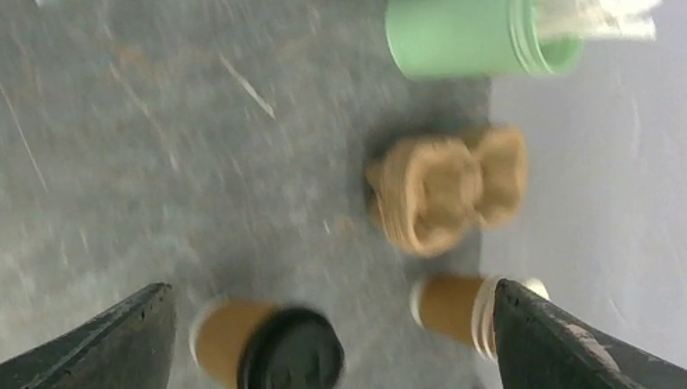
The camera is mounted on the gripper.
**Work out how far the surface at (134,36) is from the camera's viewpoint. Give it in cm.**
41.8 cm

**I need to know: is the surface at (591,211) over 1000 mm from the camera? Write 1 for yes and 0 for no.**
0

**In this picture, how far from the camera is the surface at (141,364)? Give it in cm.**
12.1 cm

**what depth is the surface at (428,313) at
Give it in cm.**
66.6 cm

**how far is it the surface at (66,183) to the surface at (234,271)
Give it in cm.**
15.7 cm

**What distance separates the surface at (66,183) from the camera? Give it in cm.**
39.3 cm

